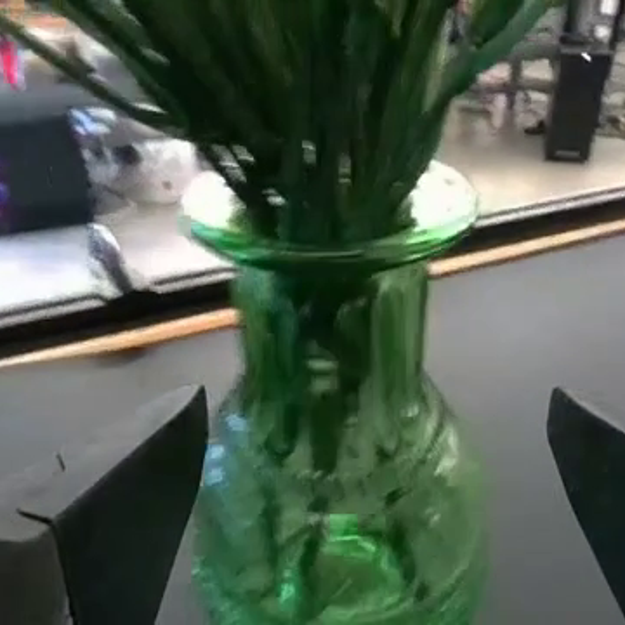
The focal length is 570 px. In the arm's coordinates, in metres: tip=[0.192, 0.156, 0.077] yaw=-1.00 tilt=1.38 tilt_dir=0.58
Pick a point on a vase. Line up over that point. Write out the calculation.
Vase: pixel (339, 514)
Going straight down, the gripper lands at: (384, 463)
Gap right in the picture ≈ -0.009 m
Gap up in the picture ≈ -0.003 m
Picture right, in the arm's axes = (cos(yaw), sin(yaw)) = (cos(-1.00), sin(-1.00)) = (0.540, -0.841)
Picture up, in the arm's axes = (-sin(yaw), cos(yaw)) = (0.841, 0.540)
Move = gap right * picture right + gap up * picture up = -0.009 * (0.540, -0.841) + (-0.003) * (0.841, 0.540) = (-0.007, 0.006) m
Target = tip + move = (0.192, 0.156) + (-0.007, 0.006) = (0.185, 0.162) m
Distance to move = sqrt((-0.007)^2 + 0.006^2) = 0.009 m
Lined up to begin with (within 0.02 m)? 0.009 < 0.02, so yes
